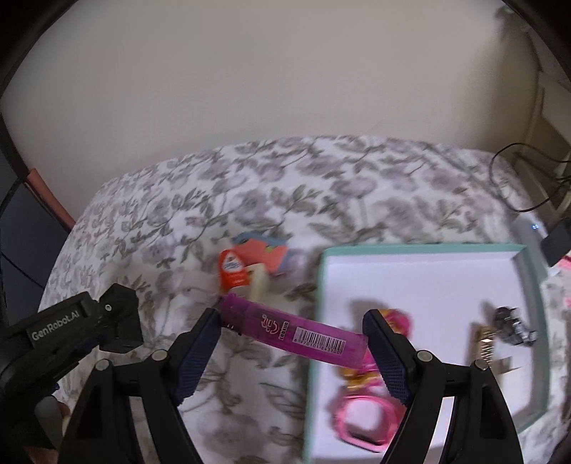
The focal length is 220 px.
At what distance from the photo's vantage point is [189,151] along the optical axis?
18.84 inches

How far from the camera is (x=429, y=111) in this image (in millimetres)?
308

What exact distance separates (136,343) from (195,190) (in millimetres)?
319

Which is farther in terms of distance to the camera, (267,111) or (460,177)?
(267,111)

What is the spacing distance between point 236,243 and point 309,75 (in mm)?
338

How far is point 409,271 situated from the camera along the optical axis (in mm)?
218

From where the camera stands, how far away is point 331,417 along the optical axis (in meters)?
0.157

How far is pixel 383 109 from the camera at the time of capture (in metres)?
0.334

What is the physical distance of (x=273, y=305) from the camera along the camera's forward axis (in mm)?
232

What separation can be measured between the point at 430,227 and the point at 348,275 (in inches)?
5.22

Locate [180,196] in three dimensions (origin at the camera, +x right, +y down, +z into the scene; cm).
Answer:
(-21.2, -10.6, 38.1)

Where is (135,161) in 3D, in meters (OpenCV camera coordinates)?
(-0.484, -0.283, 0.524)

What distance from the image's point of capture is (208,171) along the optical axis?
0.407 metres

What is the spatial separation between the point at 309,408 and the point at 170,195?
435 millimetres

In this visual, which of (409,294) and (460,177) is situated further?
(460,177)

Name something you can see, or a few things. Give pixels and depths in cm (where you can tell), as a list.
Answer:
- pink ring [368,418]
- purple lighter [293,330]: 10.8 cm
- red-orange bottle [232,273]: 21.3 cm
- teal-rimmed white tray [532,282]
- coral card [264,253]: 24.7 cm
- bedspread [321,178]: 32.5 cm

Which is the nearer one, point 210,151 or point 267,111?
point 267,111

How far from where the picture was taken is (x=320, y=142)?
0.384 meters
